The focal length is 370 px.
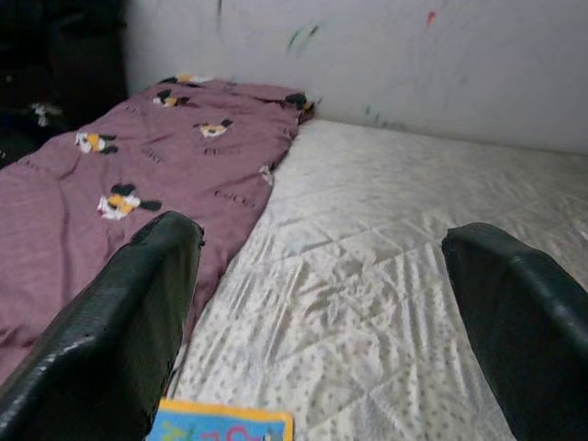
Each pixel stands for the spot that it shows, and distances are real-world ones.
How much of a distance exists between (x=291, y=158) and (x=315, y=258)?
1.479ft

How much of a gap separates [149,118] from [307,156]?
0.503m

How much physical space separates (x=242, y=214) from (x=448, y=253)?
2.257 ft

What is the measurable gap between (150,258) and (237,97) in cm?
132.1

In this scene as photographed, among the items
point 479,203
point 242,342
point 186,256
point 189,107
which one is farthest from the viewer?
point 189,107

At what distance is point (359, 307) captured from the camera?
1.987ft

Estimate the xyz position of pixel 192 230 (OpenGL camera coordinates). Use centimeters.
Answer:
(-2.5, -0.3, -9.4)

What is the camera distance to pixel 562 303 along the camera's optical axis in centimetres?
6.2

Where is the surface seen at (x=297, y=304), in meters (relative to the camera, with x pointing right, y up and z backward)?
(0.006, -0.138, -0.599)

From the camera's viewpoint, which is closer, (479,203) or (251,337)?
(251,337)

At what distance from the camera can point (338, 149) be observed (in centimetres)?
117.5

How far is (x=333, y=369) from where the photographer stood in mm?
503

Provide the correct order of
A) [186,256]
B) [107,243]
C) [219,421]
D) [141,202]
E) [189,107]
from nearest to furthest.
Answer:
[186,256], [219,421], [107,243], [141,202], [189,107]

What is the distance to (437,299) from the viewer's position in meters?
0.640

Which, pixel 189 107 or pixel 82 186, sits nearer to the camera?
pixel 82 186

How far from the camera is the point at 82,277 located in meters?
0.575

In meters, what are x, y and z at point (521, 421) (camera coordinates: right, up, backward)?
(0.043, -0.039, -0.072)

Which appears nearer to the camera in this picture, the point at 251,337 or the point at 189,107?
the point at 251,337

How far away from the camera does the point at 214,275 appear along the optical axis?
23.81 inches

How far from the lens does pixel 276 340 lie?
536 millimetres

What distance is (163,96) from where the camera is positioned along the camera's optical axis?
129.3 cm

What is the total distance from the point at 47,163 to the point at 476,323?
3.375 ft

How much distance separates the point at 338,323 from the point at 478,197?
0.625 metres
